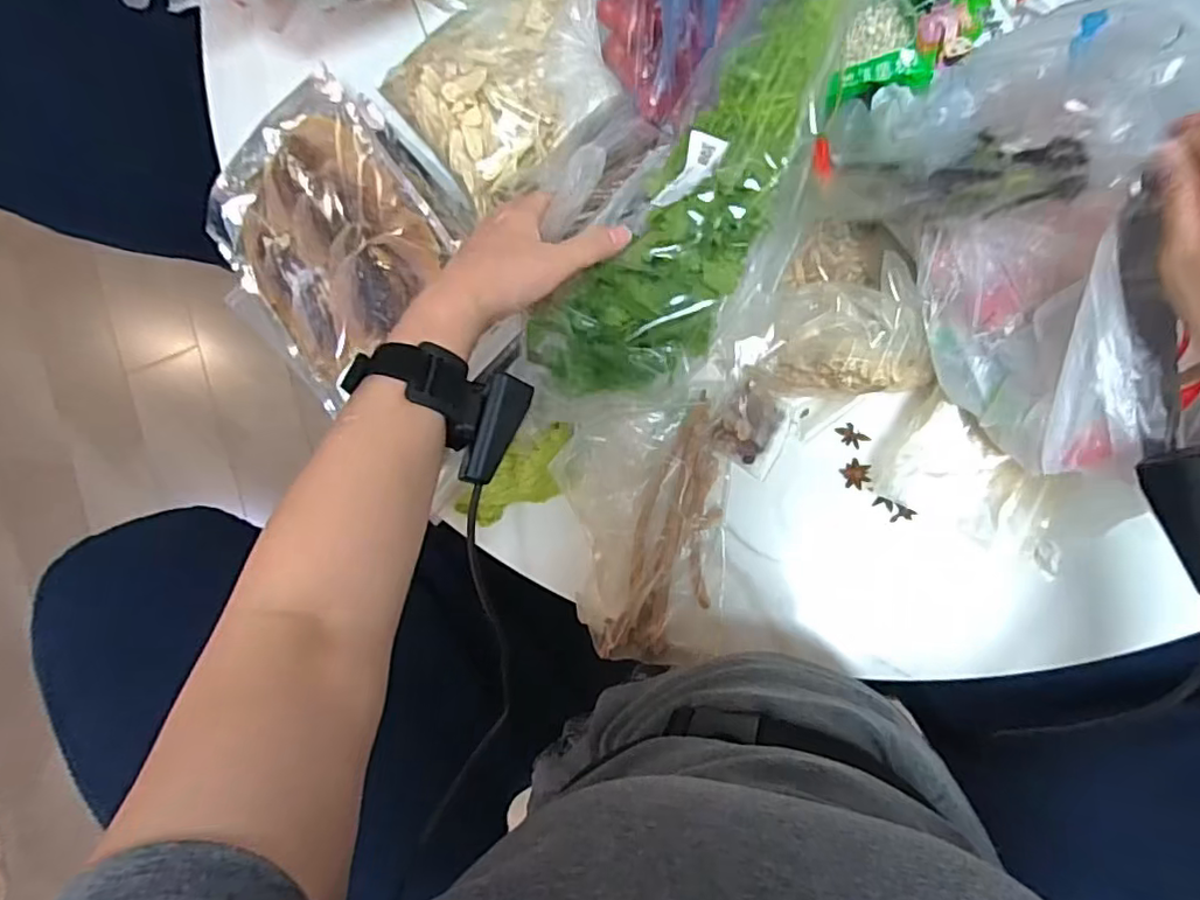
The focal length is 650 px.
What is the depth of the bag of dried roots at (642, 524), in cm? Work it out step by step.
Opposite edges: (635, 391), (661, 662)
True size ≈ 22.8 cm
Size in the image = √((661 − 635)² + (662 − 391)²) = 272 px
Depth = focal length × true size / size in the image = 650 × 22.8 / 272 = 54.5 cm
